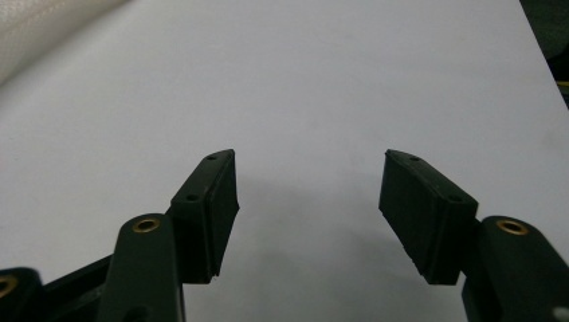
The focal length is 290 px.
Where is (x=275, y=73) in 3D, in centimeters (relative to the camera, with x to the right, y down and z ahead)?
(-0.5, -5.7, 18.9)

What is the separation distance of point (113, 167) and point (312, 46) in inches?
5.79

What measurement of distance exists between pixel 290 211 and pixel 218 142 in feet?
0.18

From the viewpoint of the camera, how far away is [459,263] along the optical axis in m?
0.07

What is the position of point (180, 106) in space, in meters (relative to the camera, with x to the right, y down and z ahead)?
(-0.062, -0.033, 0.176)

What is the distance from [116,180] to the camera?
0.15 meters

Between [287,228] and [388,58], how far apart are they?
13.5cm

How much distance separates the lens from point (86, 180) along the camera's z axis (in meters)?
0.15

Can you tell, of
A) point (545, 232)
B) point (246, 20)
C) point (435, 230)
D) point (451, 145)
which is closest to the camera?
point (435, 230)

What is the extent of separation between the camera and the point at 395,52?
7.64 inches

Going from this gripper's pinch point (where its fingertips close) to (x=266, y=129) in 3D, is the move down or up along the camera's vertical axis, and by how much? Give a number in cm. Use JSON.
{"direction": "up", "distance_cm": 2.4}

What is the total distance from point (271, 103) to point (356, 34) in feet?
0.30

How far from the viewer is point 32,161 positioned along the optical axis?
0.517 ft

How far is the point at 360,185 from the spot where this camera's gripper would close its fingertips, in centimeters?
3.6

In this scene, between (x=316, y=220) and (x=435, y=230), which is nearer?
(x=435, y=230)

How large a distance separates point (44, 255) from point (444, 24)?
0.28m

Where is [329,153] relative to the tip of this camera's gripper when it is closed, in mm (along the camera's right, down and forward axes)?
(14, -10, 35)

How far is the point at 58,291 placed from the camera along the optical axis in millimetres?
56

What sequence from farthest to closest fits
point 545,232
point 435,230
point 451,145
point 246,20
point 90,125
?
point 246,20 → point 90,125 → point 451,145 → point 545,232 → point 435,230

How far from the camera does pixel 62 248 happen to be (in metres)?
0.13

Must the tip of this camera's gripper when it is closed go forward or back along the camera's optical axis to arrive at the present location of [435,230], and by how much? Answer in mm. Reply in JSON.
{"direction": "back", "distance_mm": 46}

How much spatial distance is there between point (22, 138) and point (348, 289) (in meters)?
0.20

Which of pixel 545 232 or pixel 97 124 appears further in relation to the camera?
pixel 97 124

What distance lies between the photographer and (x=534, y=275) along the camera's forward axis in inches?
1.96

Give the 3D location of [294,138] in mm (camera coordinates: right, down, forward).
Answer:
(6, -12, 155)

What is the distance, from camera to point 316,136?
0.15m

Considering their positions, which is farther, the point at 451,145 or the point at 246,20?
the point at 246,20
